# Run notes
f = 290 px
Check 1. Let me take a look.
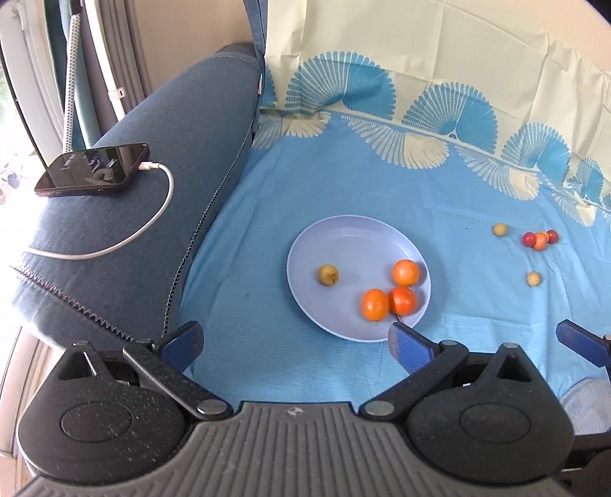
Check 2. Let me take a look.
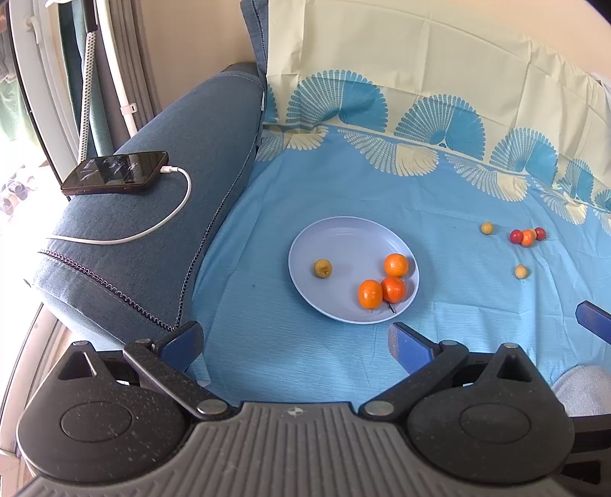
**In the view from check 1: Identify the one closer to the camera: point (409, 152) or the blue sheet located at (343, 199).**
the blue sheet located at (343, 199)

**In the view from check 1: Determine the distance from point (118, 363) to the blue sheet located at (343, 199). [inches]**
approximately 16.8 inches

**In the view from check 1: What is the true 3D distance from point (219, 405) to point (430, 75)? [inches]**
approximately 27.5 inches

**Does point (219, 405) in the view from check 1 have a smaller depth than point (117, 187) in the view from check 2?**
yes

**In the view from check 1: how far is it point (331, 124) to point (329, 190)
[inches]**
approximately 7.8 inches

